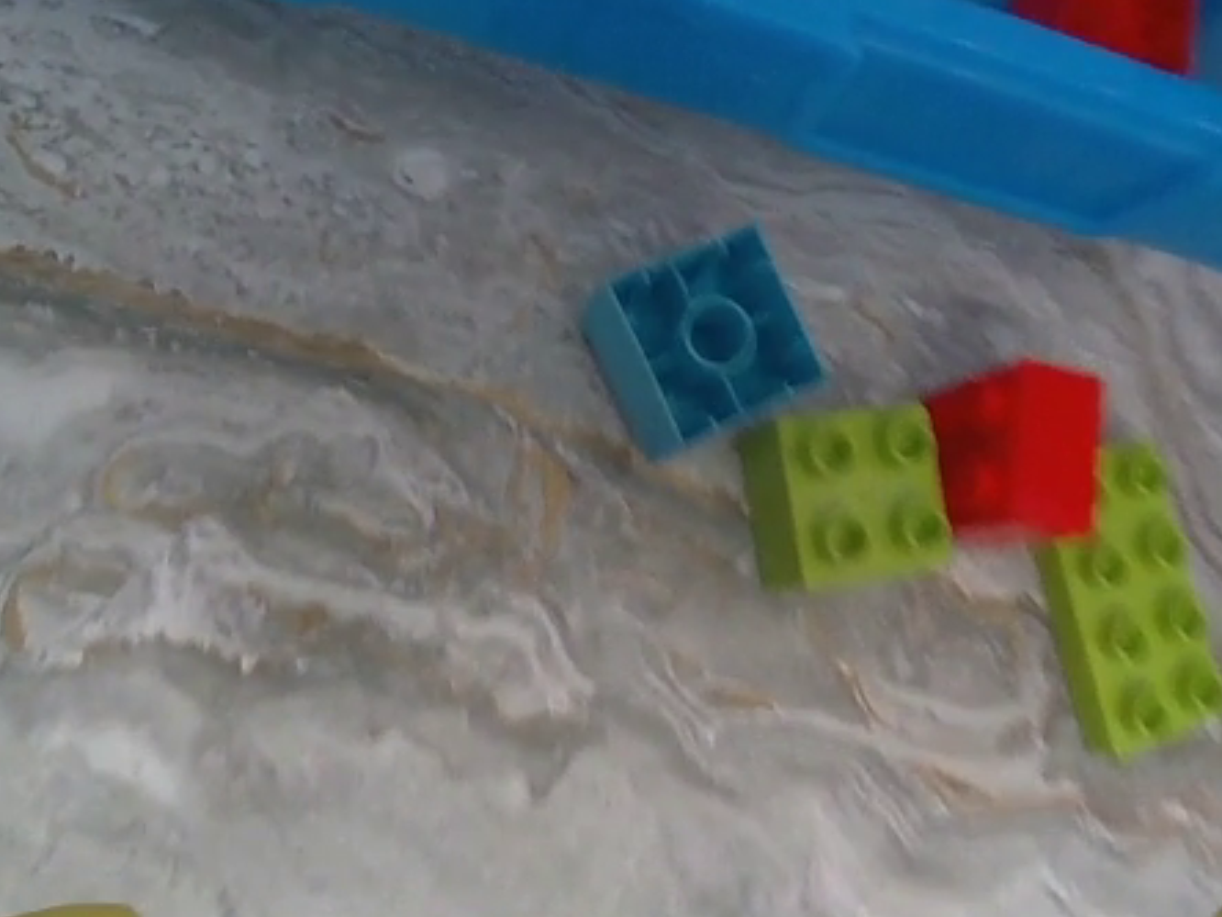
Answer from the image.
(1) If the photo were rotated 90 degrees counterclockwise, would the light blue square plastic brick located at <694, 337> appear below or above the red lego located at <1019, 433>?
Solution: below
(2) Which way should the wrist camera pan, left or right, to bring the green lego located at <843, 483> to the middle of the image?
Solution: right
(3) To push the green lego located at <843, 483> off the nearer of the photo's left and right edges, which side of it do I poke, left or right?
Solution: left
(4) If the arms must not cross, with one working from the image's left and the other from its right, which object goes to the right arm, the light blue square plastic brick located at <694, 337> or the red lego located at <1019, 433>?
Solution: the red lego
